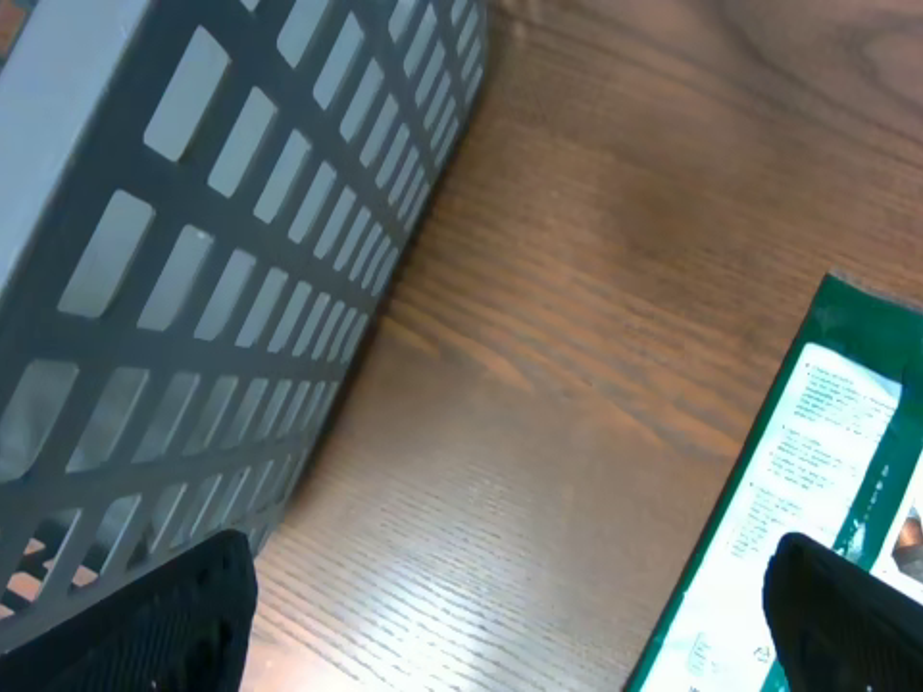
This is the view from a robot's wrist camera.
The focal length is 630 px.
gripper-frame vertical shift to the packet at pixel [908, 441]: down: 10.6cm
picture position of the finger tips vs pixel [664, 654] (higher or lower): higher
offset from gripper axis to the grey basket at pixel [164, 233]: left: 7.2cm / up: 3.6cm
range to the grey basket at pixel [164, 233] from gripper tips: 10.0cm
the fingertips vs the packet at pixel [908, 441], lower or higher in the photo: lower
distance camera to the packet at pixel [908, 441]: 30.9cm
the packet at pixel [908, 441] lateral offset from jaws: right: 20.2cm
